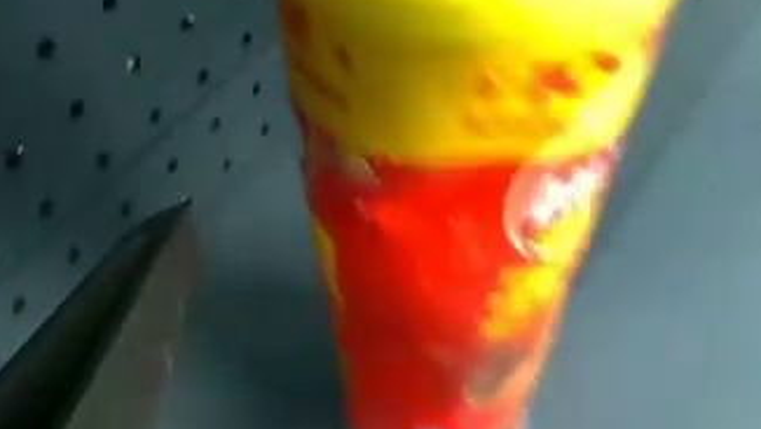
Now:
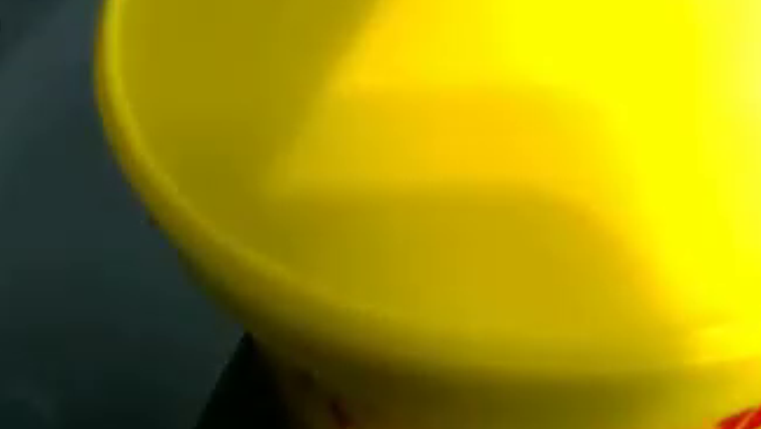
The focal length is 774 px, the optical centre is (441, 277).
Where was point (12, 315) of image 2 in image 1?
hidden
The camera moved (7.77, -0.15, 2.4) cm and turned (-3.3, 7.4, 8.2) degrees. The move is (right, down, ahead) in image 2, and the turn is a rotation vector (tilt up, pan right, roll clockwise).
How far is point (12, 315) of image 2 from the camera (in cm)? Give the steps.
Same point in image 1: hidden, so can't triangulate
Depth ≈ 26.2 cm
